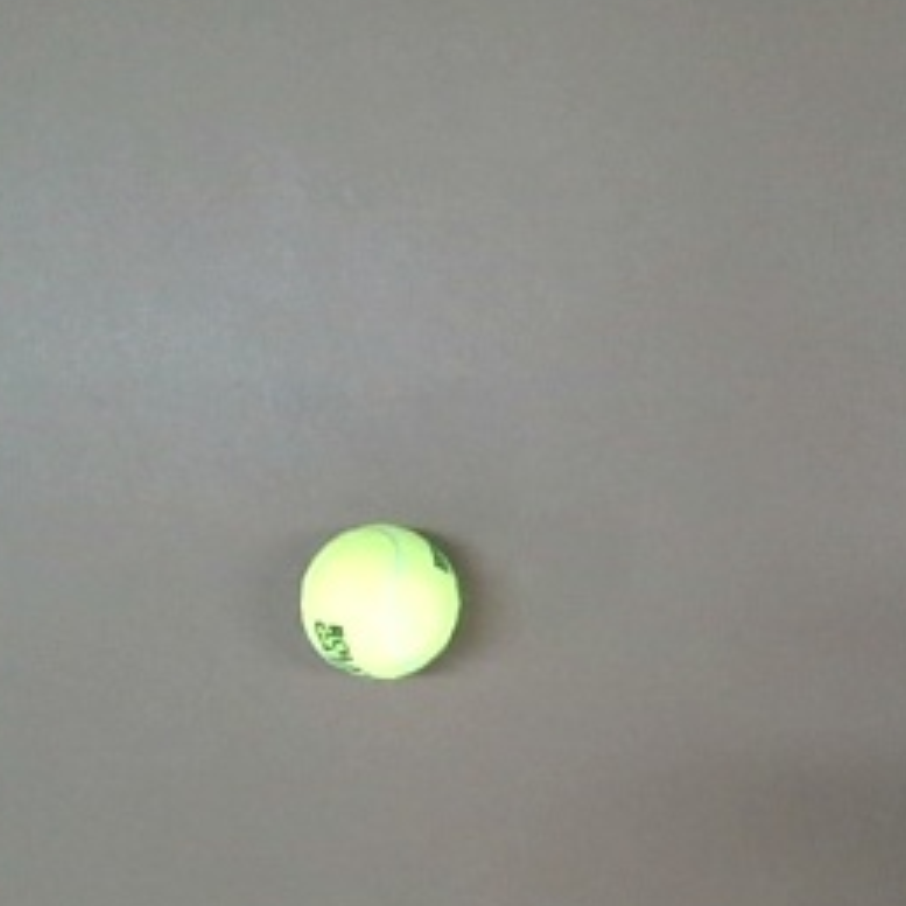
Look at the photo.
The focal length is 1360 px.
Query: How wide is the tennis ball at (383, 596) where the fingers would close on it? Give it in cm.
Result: 6.7 cm
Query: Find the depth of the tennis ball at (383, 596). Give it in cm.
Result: 57.3 cm
